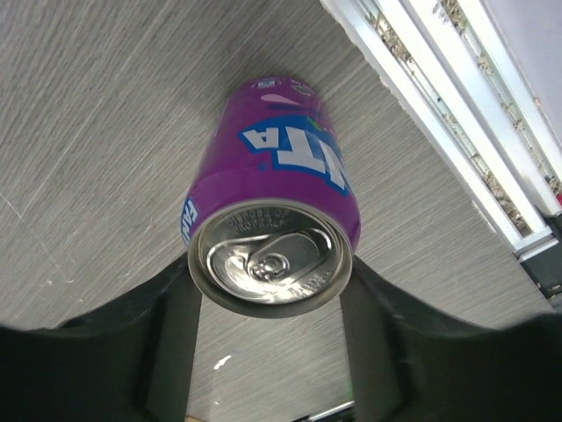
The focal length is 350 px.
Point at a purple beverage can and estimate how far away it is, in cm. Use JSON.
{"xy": [272, 224], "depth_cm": 10.5}
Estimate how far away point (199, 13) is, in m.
0.168
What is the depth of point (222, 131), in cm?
14.1
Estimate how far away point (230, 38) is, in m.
0.175
